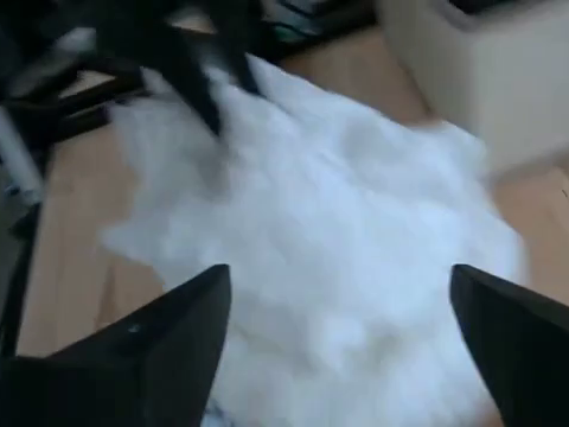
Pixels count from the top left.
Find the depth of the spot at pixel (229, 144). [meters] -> Approximately 0.176m.
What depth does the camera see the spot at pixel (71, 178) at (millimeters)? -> About 578mm from the camera.
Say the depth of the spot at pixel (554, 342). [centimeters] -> I'd estimate 6.5cm.
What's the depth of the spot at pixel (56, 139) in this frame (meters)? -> Close to 0.624m.
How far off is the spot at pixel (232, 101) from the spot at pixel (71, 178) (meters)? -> Approximately 0.496m.
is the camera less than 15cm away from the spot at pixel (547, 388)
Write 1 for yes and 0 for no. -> 1
